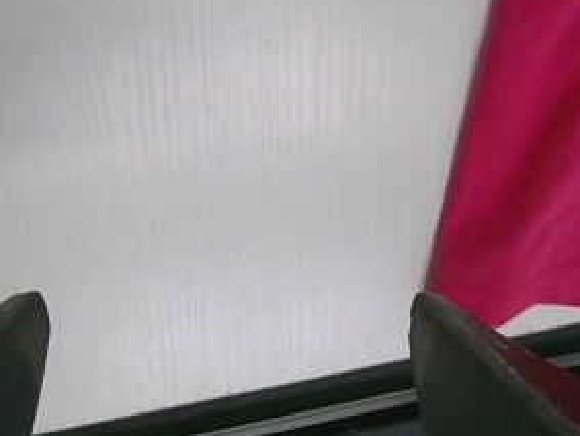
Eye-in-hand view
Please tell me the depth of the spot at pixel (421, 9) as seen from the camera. 30.0cm.
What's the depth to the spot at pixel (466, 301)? 35.4cm, roughly.
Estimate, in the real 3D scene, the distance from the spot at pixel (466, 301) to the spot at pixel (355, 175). I get 7.8cm.
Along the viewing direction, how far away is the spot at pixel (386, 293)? About 36.0cm from the camera.
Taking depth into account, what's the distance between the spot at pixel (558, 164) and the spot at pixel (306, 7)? It comes to 12.3cm.
